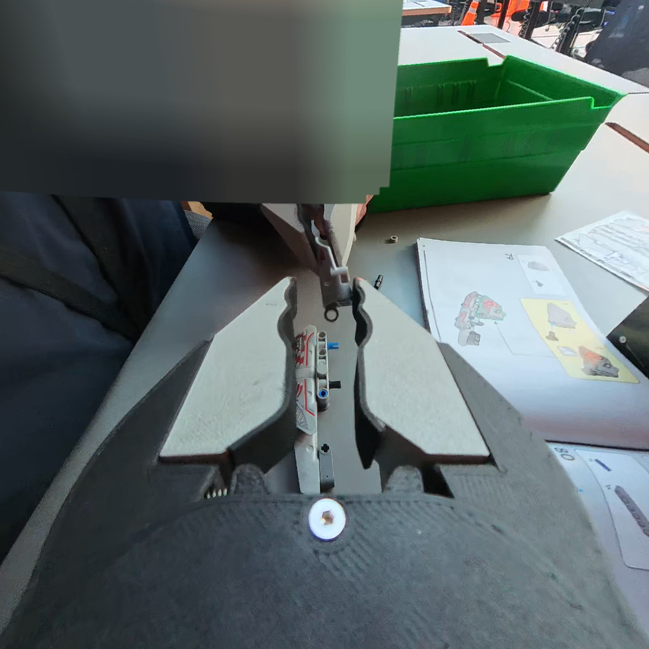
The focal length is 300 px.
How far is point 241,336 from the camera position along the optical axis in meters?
0.10

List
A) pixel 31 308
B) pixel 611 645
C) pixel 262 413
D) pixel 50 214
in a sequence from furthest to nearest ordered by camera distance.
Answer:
pixel 50 214
pixel 31 308
pixel 262 413
pixel 611 645

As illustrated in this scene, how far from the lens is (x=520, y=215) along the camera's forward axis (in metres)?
0.34

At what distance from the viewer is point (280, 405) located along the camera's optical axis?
0.245ft

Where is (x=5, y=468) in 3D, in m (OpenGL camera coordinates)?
(-0.170, -0.076, -0.167)

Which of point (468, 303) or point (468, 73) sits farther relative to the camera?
point (468, 73)

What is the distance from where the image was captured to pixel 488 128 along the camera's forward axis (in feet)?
0.94

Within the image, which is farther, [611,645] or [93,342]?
[93,342]

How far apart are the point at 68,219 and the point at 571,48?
13.445ft

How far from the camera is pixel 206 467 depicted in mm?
63

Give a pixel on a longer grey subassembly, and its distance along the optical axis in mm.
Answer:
(312,383), 201 mm

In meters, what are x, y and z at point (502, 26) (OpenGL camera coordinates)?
(2.449, 4.093, -3.956)

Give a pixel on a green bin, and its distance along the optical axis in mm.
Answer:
(492, 144), 299 mm

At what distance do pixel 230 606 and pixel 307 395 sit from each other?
0.502ft

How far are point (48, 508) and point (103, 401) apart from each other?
0.06 meters

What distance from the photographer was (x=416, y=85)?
424 millimetres

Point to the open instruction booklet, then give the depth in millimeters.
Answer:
(512, 324), 233 millimeters

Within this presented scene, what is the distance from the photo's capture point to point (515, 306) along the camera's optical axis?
9.69 inches

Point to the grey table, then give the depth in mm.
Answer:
(610,191), 359 mm

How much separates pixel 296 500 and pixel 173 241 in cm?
32.2

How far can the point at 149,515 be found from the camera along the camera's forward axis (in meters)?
0.06
